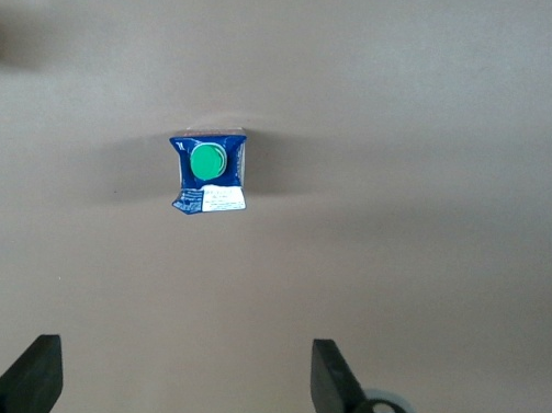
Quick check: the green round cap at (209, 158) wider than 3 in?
no
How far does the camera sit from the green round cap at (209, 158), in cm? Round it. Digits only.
38
